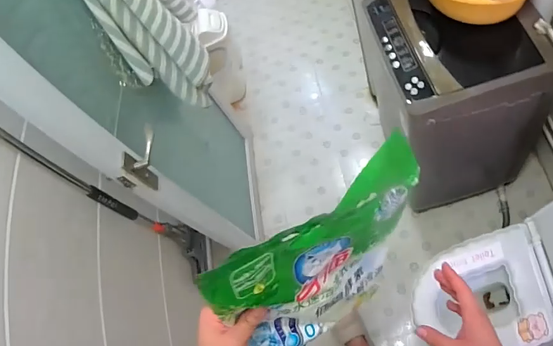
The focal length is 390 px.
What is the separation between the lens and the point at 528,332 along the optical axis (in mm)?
903

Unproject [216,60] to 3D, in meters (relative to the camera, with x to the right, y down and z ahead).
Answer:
(-0.313, -0.559, 1.899)

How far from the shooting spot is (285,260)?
37.9 centimetres

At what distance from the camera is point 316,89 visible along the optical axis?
6.590 ft

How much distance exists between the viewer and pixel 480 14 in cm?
79.6

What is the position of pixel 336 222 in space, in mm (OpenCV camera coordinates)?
(54, 45, 351)

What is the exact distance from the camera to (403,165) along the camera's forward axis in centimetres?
39.4

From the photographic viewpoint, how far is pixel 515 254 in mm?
1008

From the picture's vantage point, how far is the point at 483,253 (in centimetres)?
104.1

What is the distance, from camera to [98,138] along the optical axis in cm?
81.3

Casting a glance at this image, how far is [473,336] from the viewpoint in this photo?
405mm
